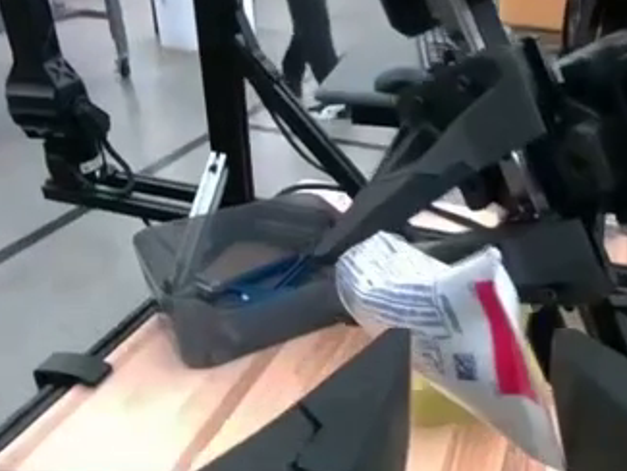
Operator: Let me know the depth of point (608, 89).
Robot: From the viewpoint of this photo, point (608, 89) is 18.7 cm away.
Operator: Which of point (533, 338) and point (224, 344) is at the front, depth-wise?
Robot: Depth-wise, of point (533, 338) and point (224, 344), the nearer is point (533, 338).
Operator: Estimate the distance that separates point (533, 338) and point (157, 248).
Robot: The segment joining point (533, 338) and point (157, 248) has a length of 46.7 cm.
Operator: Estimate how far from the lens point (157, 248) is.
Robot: Point (157, 248) sits 63.9 cm from the camera.
